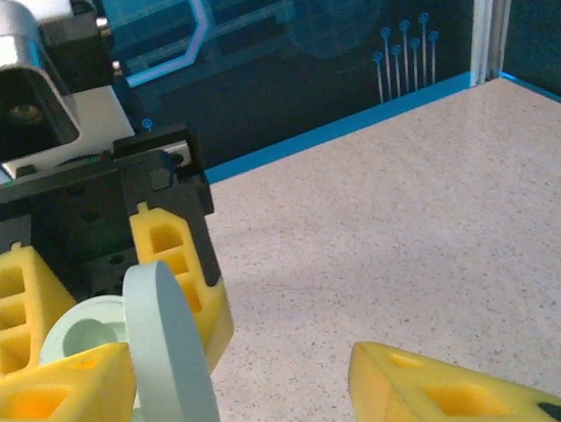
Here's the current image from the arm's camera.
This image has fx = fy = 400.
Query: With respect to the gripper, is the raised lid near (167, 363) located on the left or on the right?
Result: left
